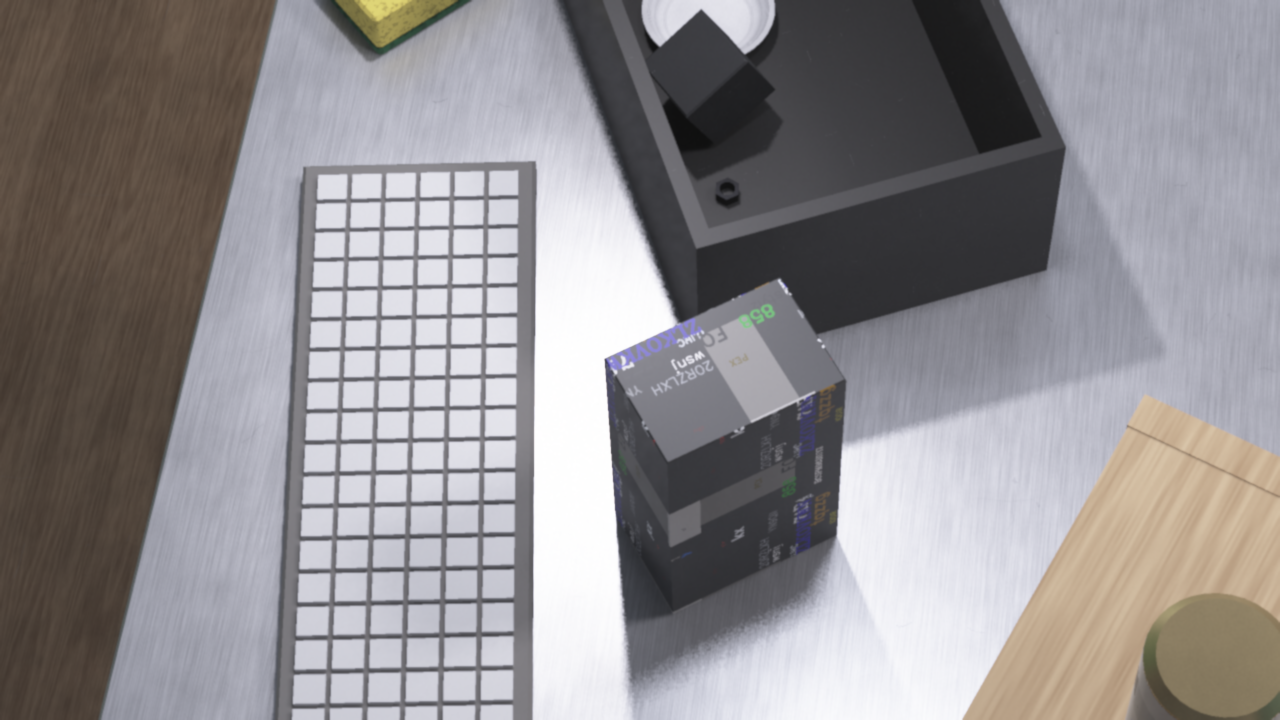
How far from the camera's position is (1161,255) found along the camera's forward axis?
5.792 feet

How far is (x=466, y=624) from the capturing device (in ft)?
5.394

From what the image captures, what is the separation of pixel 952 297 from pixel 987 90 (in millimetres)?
114

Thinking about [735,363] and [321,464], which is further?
[321,464]

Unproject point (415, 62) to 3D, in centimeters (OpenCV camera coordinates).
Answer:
(-12.9, -17.0, 184.4)

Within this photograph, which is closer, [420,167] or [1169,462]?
[1169,462]

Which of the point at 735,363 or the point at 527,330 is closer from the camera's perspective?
the point at 735,363

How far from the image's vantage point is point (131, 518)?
8.350 feet

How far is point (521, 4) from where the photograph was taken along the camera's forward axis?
1863 mm

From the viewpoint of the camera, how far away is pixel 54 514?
8.361 feet

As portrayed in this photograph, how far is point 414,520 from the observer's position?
1675 millimetres

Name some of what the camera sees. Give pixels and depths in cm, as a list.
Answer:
- nut (727, 185): 178.9 cm
- box (725, 443): 153.5 cm

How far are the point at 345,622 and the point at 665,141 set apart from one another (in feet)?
0.976

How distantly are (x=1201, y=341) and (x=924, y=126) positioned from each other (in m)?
0.201

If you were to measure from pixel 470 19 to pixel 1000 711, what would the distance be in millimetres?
739

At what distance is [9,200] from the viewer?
8.860 feet

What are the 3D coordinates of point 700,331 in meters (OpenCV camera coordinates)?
(0.029, -0.014, 1.558)

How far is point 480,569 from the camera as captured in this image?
166.3 centimetres
